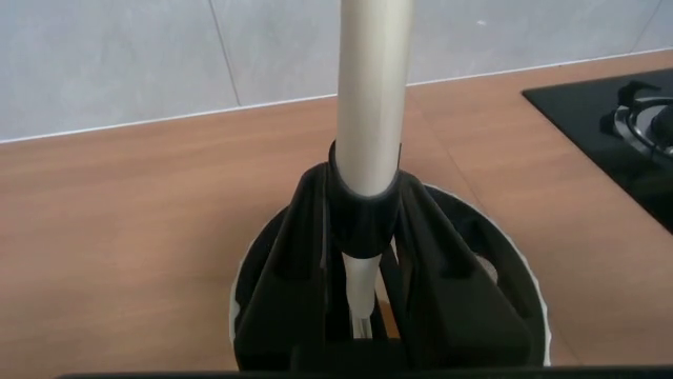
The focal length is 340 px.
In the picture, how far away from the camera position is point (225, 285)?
14.80 inches

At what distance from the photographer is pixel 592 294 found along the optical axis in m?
0.375

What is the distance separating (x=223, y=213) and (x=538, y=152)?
1.590 ft

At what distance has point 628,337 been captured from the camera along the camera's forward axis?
13.53 inches

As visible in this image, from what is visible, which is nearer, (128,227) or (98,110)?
(128,227)

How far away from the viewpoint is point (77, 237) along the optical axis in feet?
1.371

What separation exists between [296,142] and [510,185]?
0.326m

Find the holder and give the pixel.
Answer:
(515, 284)

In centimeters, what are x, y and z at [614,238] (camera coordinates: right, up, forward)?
(35.6, -5.7, 42.7)

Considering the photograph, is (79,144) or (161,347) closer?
(161,347)

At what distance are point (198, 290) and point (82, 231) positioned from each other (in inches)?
7.29

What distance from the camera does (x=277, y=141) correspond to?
0.544 m

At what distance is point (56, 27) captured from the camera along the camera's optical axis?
18.82 inches

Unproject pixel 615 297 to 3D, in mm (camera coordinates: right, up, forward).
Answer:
(313, -116, 373)

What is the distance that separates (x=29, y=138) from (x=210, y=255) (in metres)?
0.416

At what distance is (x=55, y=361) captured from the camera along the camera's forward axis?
32.2 centimetres

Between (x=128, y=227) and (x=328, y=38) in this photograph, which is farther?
(x=328, y=38)

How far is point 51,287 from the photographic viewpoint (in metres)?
0.372
